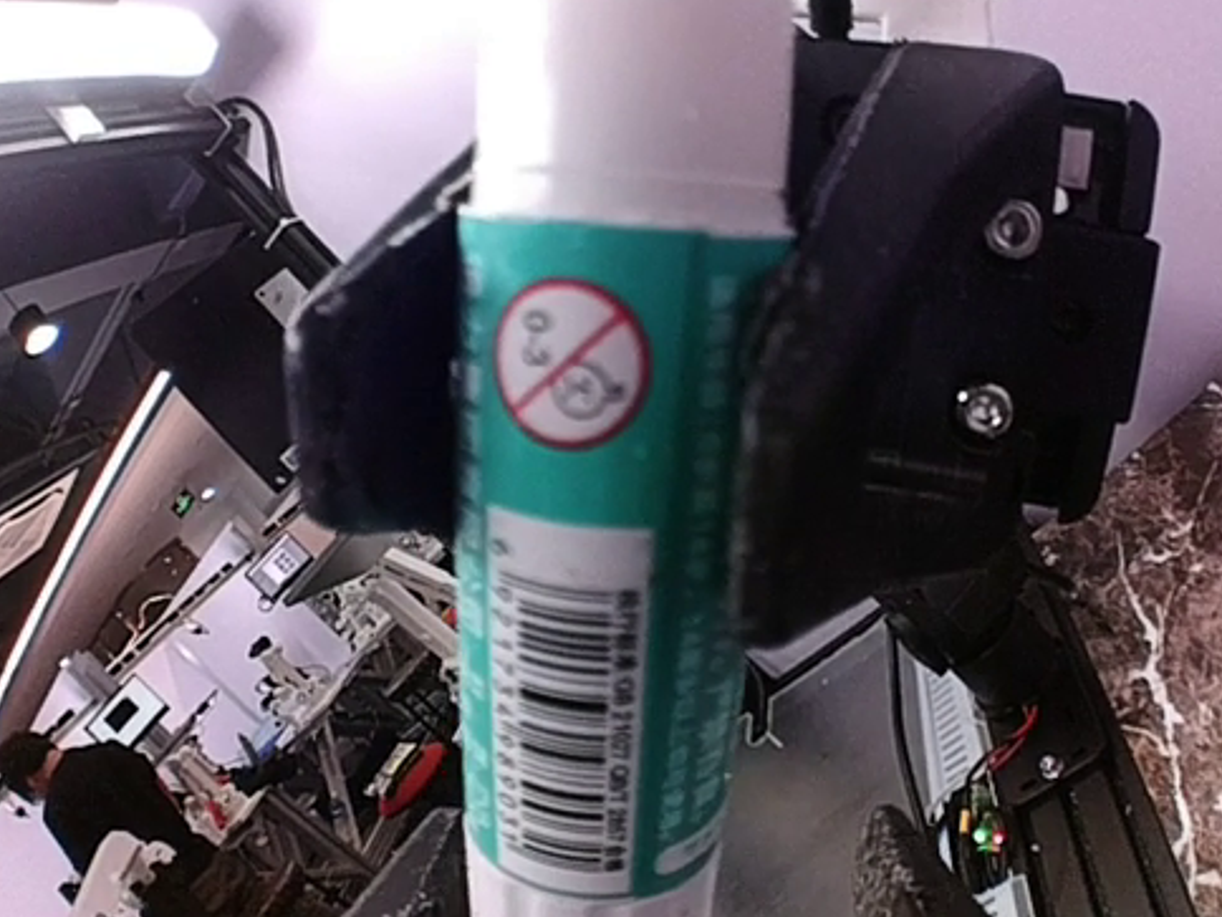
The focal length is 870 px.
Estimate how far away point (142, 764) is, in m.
2.323
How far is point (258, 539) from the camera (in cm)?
409.6
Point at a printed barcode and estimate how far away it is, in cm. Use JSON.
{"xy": [569, 584], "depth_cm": 5.5}
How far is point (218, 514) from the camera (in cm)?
455.4
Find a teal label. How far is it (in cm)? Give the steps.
Pixel: (602, 678)
Edges: (460, 550), (724, 571)
Apparent size = sqrt((724 - 460)^2 + (571 - 550)^2) = 265 px
Physical size: about 1.8 cm
Depth = focal length * physical size / apparent size = 870 * 1.8 / 265 = 5.9 cm
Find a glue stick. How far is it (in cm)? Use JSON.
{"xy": [624, 231], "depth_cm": 4.9}
